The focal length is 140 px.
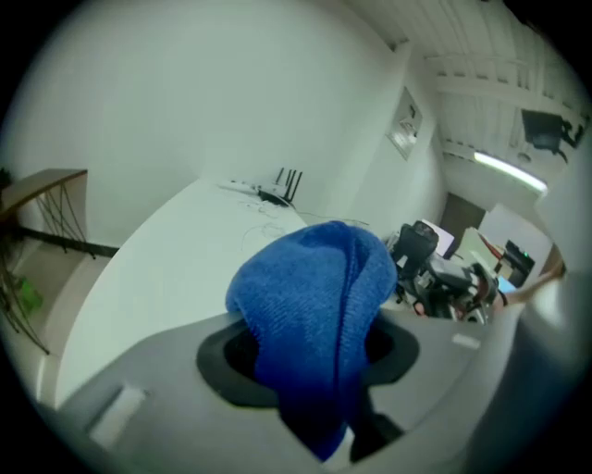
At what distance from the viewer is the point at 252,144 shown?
2.462 feet

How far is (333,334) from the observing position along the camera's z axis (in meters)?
0.07

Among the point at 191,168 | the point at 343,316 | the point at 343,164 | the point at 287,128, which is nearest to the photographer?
the point at 343,316

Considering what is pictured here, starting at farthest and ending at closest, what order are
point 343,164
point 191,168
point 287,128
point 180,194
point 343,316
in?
1. point 343,164
2. point 287,128
3. point 191,168
4. point 180,194
5. point 343,316

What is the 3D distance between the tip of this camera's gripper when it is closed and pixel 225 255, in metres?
0.26

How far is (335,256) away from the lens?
0.09m

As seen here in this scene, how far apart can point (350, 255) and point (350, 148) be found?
3.971ft

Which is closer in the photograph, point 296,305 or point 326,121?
point 296,305

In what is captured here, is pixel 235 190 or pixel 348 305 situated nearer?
pixel 348 305

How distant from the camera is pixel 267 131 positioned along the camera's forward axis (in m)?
0.74

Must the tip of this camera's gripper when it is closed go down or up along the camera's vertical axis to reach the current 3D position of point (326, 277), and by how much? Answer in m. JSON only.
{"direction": "up", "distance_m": 0.029}

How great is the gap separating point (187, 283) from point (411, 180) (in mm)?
1904

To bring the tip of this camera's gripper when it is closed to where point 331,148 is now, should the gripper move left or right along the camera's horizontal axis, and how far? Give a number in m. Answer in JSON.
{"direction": "right", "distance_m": 0.229}

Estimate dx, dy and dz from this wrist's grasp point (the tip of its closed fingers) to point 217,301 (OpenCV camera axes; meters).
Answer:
(-0.146, 0.058, 0.090)

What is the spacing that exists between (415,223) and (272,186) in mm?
1625

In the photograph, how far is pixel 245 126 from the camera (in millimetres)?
673

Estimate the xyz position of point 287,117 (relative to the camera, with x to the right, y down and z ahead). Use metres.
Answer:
(-0.084, -0.748, 0.727)

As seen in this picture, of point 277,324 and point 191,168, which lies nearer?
point 277,324

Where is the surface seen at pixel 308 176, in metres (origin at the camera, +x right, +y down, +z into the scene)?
(0.061, -0.444, 1.009)

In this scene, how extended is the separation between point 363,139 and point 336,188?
47.1cm

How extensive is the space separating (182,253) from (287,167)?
0.86 m

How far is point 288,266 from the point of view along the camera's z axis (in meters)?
0.08

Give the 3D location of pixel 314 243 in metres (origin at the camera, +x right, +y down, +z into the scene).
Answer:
(0.010, 0.006, 0.099)

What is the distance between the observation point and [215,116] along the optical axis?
568 millimetres

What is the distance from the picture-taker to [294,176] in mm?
788

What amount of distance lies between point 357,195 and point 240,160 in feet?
2.89

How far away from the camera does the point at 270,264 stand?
88 millimetres
